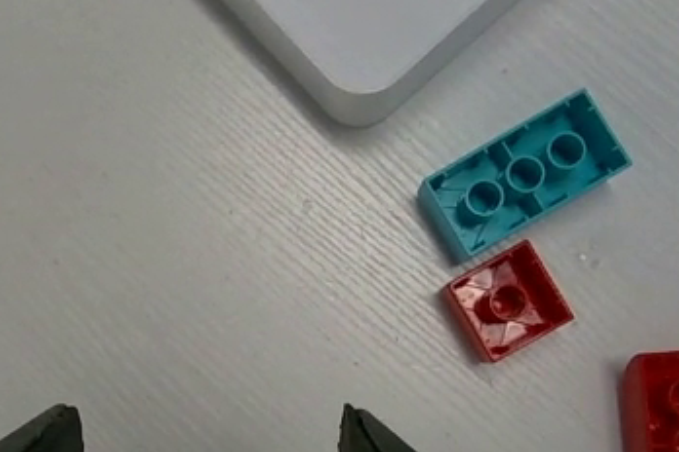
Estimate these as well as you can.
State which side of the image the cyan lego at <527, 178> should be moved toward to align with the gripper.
Left.
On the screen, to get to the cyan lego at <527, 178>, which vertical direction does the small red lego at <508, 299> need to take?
Up.
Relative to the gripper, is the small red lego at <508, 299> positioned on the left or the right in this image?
Right.
